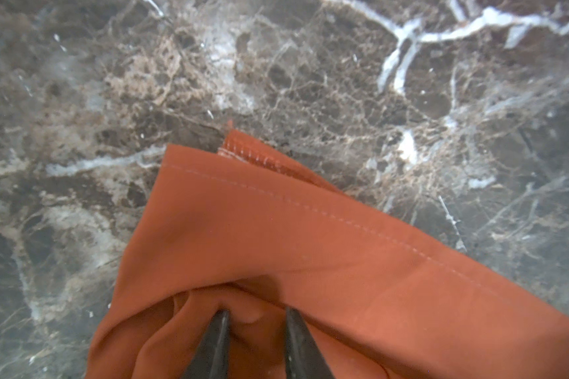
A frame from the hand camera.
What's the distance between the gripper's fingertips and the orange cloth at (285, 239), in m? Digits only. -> 0.036
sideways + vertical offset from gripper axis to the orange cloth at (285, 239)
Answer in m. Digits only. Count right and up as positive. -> 0.012, 0.031
